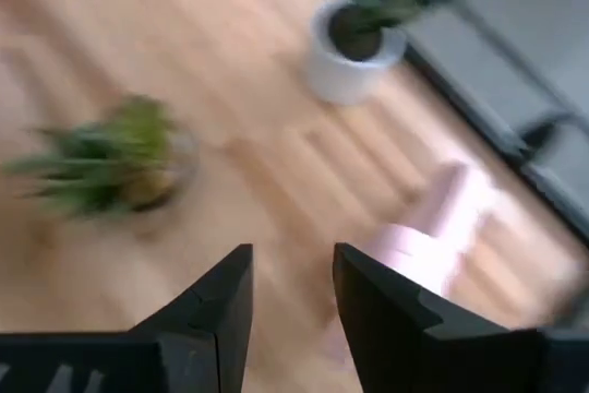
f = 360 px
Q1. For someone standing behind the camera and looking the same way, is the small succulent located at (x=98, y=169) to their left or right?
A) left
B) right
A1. A)

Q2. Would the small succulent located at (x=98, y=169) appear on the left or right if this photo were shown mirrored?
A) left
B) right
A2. B)

